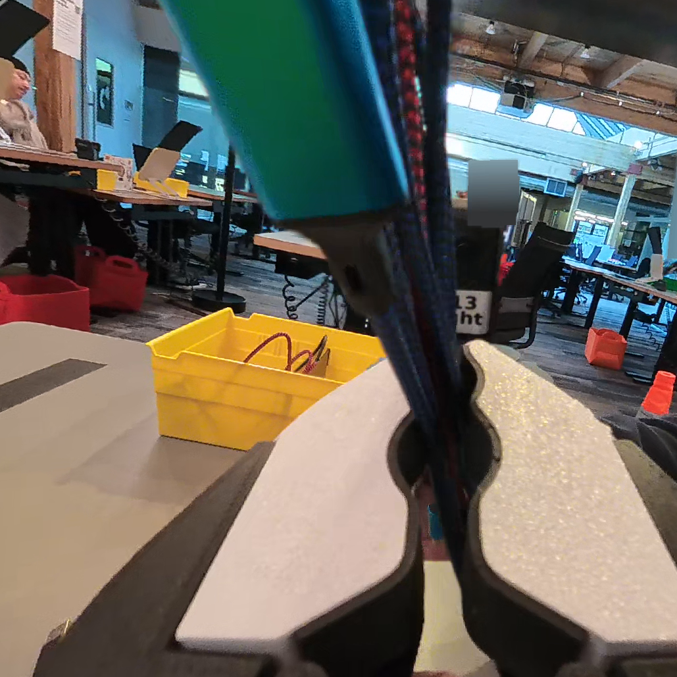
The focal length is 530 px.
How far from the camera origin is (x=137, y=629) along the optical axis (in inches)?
2.63

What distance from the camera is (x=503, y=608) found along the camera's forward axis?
0.202 ft

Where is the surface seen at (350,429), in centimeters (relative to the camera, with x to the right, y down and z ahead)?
(0.3, 1.8, 9.7)

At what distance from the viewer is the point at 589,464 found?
0.080m

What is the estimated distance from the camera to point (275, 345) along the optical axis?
0.759 m

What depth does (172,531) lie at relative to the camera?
81mm

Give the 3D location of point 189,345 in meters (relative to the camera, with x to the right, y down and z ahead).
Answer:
(-0.162, 0.016, 0.657)

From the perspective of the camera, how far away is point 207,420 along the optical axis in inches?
22.99

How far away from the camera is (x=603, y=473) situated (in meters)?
0.078

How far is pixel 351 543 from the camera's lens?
0.073 meters

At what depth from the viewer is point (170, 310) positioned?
3886 millimetres

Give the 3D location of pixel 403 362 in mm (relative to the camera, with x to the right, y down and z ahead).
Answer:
(11, 5, 88)

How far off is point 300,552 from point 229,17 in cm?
6.3
